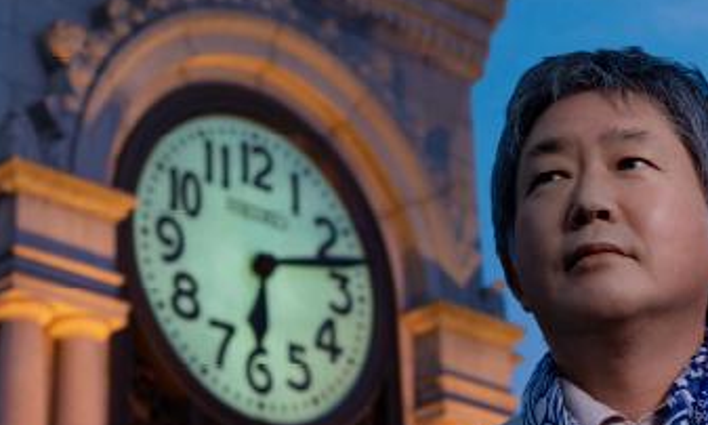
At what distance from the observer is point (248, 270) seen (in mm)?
13587

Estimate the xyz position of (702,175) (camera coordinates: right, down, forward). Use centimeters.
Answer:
(63, -7, 321)

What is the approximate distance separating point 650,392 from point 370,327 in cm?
1123

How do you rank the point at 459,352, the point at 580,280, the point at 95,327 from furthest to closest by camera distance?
the point at 459,352, the point at 95,327, the point at 580,280

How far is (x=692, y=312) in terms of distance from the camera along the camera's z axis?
122 inches

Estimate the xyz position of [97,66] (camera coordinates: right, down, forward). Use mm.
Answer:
(-1875, -1068, 12863)

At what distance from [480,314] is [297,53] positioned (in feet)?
8.67

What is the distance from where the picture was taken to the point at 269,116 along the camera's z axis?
14.3m

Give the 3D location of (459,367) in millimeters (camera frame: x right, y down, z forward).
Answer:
(857, 1261, 14403)

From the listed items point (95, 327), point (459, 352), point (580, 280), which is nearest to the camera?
point (580, 280)

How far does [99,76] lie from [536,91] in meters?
9.82

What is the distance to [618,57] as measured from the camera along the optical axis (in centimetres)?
328

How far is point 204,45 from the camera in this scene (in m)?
13.8

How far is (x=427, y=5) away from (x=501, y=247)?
12.5 metres

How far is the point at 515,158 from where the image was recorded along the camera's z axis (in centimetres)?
332

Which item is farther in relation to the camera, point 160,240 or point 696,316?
point 160,240

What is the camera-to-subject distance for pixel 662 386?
10.1 ft

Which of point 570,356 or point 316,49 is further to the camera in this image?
point 316,49

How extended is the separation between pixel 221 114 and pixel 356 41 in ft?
5.74

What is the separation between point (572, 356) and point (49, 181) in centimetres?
918

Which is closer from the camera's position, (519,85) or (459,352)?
(519,85)

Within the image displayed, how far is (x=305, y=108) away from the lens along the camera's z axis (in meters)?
14.7

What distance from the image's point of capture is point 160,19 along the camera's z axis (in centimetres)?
1341
